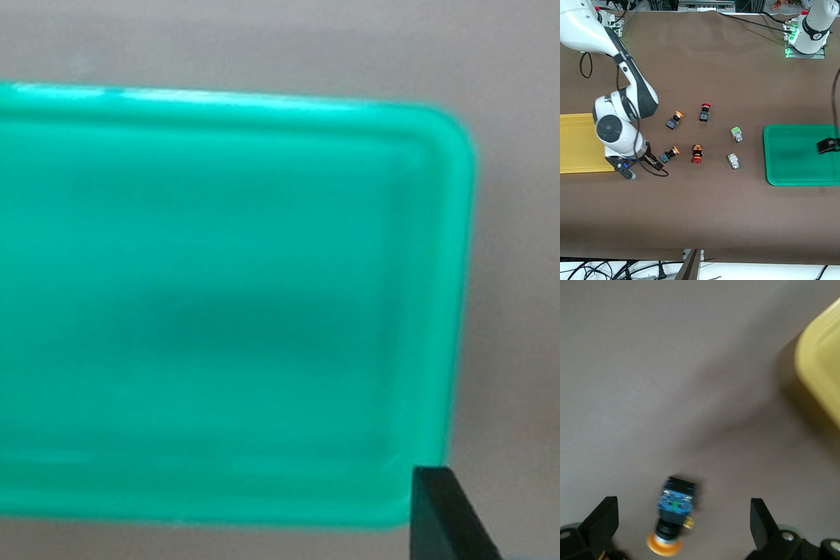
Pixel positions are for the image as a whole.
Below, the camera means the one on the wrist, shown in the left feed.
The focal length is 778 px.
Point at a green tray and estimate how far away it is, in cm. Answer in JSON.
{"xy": [178, 302], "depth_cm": 48.6}
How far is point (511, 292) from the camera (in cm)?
49.0
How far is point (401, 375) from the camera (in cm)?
49.7
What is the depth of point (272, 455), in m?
0.507
